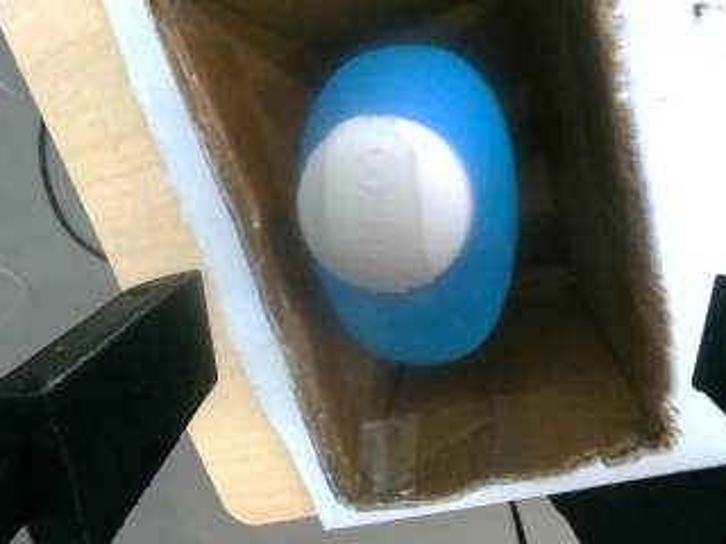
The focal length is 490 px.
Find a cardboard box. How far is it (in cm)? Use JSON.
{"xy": [552, 402], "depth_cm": 15.7}
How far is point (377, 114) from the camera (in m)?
0.085
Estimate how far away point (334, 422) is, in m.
0.144
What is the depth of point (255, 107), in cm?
14.7
